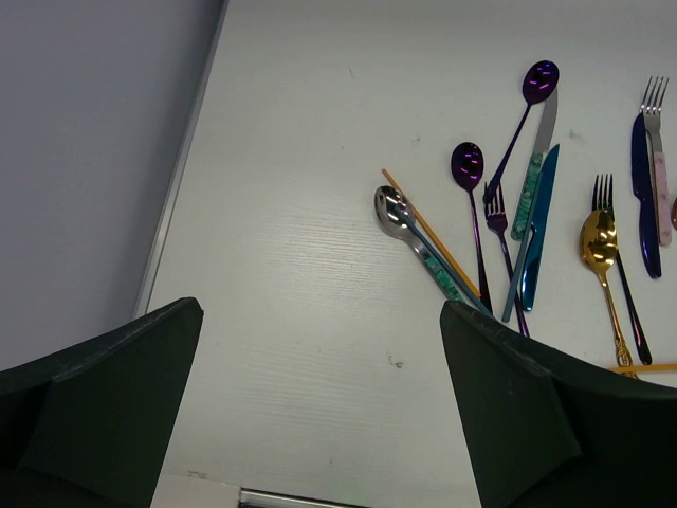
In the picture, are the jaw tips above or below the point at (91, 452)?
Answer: above
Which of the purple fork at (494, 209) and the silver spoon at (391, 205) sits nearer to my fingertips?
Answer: silver spoon
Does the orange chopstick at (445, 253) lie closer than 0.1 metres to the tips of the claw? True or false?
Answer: false
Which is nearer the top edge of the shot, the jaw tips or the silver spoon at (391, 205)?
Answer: the silver spoon at (391, 205)
